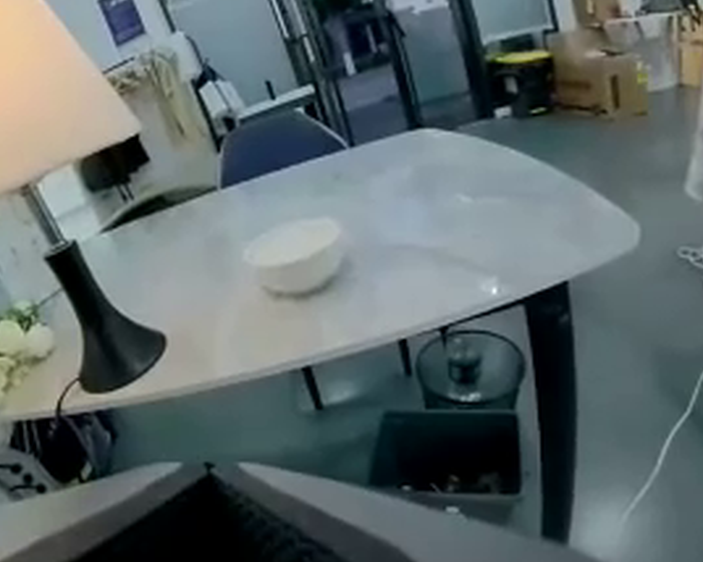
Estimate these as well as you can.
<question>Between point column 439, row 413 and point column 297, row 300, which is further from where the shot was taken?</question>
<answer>point column 439, row 413</answer>
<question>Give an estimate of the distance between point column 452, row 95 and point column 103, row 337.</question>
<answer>403.6 centimeters</answer>
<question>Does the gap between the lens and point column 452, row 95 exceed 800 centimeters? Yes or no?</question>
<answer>no</answer>
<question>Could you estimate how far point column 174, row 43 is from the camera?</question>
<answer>254.6 centimeters</answer>
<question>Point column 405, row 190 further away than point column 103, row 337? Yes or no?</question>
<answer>yes</answer>
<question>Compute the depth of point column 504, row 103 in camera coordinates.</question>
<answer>379.5 centimeters</answer>
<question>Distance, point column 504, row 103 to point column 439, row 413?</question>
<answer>382.5 centimeters</answer>
